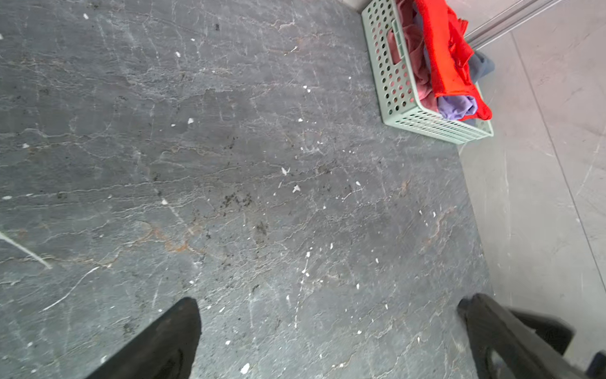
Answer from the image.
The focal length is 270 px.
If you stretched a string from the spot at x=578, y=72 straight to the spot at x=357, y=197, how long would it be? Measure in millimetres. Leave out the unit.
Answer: 559
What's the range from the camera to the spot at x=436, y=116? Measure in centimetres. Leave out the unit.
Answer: 44.3
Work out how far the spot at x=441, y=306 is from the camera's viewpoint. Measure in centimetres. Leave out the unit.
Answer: 45.6
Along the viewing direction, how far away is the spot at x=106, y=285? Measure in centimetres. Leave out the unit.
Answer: 22.3
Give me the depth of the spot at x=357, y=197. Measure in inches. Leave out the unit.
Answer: 15.7
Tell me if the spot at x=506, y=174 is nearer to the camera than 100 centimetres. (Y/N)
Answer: Y
